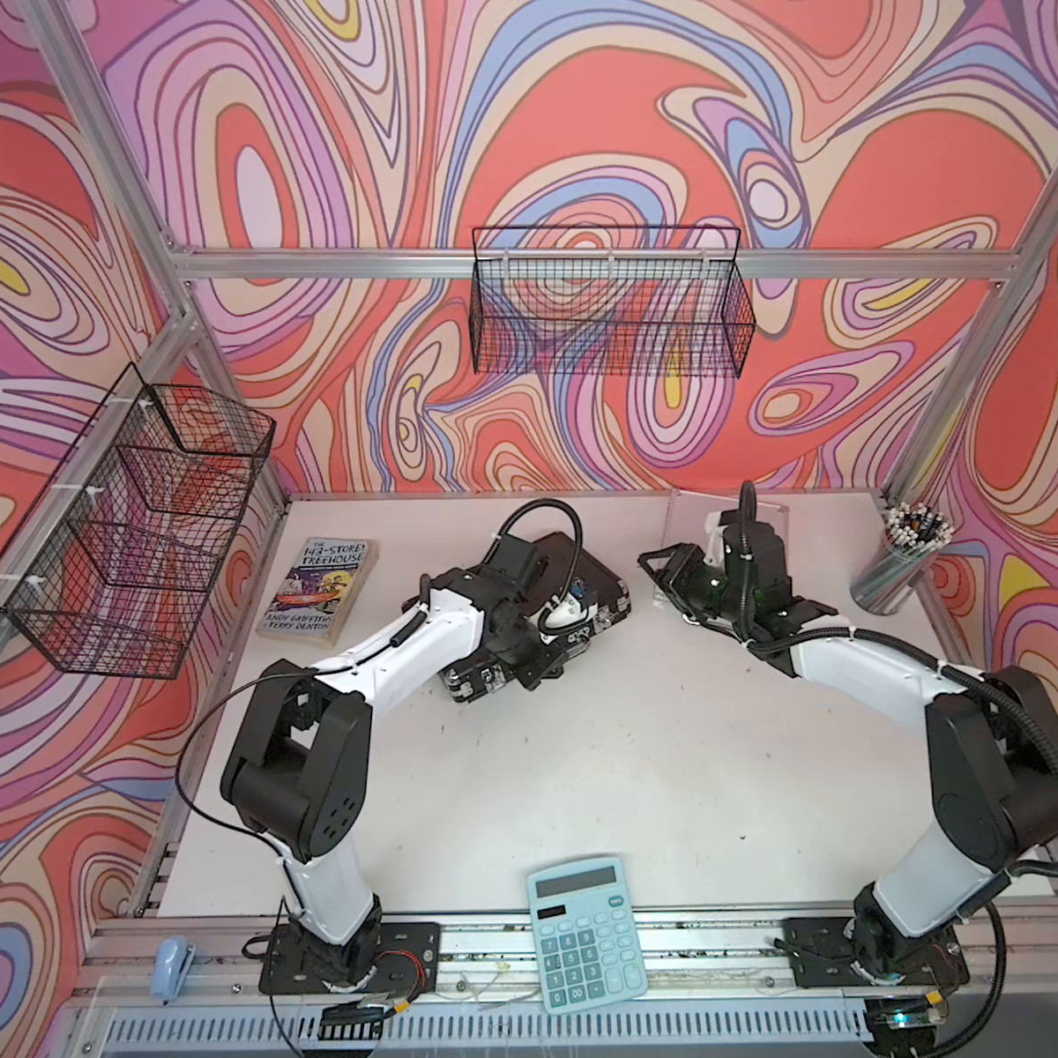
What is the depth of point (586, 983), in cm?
72.0
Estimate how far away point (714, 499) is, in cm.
114.9
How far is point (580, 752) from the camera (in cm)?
91.2
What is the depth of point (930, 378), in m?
1.080
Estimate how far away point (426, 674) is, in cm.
57.8
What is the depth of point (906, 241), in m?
0.911
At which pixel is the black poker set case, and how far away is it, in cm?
(582, 594), 80.8 cm
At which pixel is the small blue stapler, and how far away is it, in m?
(175, 956), 0.719 m
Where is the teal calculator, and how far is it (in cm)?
(584, 936), 74.2 cm
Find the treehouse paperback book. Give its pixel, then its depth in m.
(323, 585), 1.054 m
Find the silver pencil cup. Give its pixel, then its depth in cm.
(913, 534), 92.9 cm
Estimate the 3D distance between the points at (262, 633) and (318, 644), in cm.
10.3
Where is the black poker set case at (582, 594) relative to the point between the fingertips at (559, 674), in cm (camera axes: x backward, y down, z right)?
8.2, -11.5, 2.9
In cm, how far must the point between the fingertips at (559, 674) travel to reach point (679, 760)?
20.9
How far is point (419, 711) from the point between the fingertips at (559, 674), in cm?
22.7
